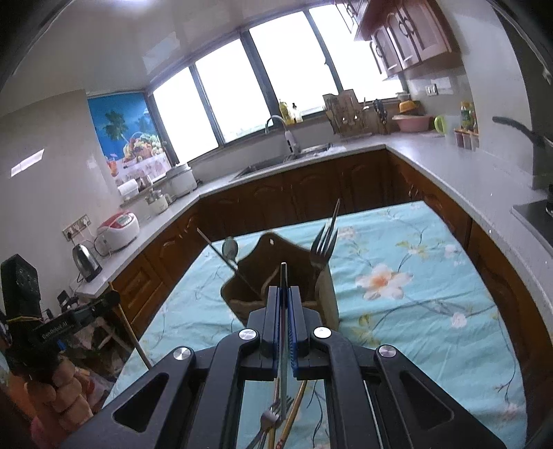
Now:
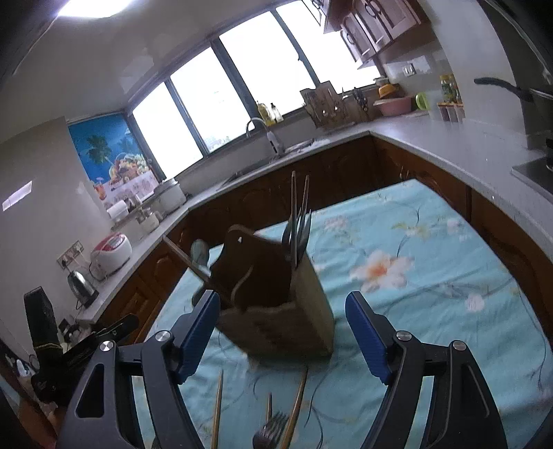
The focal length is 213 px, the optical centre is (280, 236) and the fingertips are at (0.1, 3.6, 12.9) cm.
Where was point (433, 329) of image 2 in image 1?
[420, 338]
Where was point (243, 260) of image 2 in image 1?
[271, 260]
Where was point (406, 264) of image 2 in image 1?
[405, 279]
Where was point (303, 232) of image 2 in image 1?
[329, 244]
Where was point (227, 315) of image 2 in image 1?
[253, 306]
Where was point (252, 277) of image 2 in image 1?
[278, 275]
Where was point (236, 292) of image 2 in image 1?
[265, 287]
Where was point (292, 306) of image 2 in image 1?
[314, 304]
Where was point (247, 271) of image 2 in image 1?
[274, 270]
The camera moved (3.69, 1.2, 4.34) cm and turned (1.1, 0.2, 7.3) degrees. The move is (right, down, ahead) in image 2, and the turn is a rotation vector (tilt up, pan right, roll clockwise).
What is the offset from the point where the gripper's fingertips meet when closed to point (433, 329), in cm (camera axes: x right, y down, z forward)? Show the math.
Same point in image 1: (420, 338)
Lens distortion: too large to triangulate
Depth ≈ 19.4 cm
Right of the camera ≈ 18.9 cm
Down from the camera ≈ 11.5 cm
Offset = (right, down, depth) − fingertips = (18.9, 11.5, 19.4) − (0.1, 3.6, 12.9) = (18.8, 7.9, 6.5) cm
Between the fingers? no
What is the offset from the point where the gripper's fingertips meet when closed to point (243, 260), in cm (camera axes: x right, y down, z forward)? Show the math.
Same point in image 1: (271, 260)
Lens distortion: small
Corrected for the turn = (271, 260) rotated by (-1.1, -0.2, -7.3) degrees = (274, 265)
Shift in x = 274 − 243 = 31 px
Pixels from centre = 274 − 280 = -6 px
Depth = (focal length × move right − pixels from centre × move ahead) / shift = (213 × 3.69 − (-6) × 4.34) / 31 = (785.97 − (-26.04)) / 31 = 812.01 / 31 = 26.2 cm
Right of the camera ≈ -4.6 cm
Down from the camera ≈ 3.1 cm
Offset = (right, down, depth) − fingertips = (-4.6, 3.1, 26.2) − (0.1, 3.6, 12.9) = (-4.7, -0.5, 13.3) cm
Between the fingers? no
